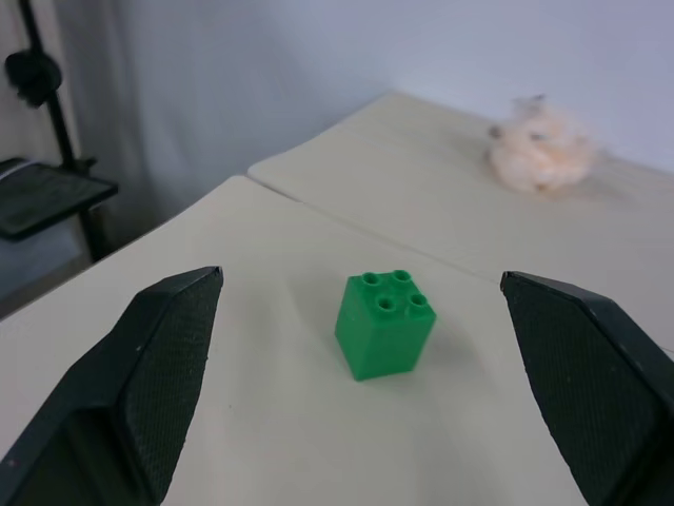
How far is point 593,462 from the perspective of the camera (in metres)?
0.068

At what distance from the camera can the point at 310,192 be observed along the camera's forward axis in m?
0.322

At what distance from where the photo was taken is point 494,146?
0.442 meters

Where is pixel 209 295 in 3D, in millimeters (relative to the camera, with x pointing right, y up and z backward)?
(-29, -9, -94)

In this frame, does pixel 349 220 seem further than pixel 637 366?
Yes

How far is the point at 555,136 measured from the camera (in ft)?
1.342

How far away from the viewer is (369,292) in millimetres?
187

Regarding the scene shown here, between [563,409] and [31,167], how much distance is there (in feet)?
2.815

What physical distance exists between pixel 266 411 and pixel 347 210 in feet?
0.574

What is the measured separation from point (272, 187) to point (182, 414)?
26.5cm

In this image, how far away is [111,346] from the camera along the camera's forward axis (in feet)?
0.210

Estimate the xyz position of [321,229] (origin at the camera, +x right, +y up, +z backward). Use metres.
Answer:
(-0.010, 0.017, -0.282)

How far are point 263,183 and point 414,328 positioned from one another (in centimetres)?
19.8

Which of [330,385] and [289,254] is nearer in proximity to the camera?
[330,385]

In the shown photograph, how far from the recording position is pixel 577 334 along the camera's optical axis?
0.074 meters

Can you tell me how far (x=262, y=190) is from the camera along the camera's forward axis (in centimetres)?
31.6

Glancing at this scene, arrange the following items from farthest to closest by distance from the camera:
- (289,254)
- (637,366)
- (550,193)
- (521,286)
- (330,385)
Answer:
(550,193) → (289,254) → (330,385) → (521,286) → (637,366)

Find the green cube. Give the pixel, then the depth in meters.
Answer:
(385, 322), 0.174 meters
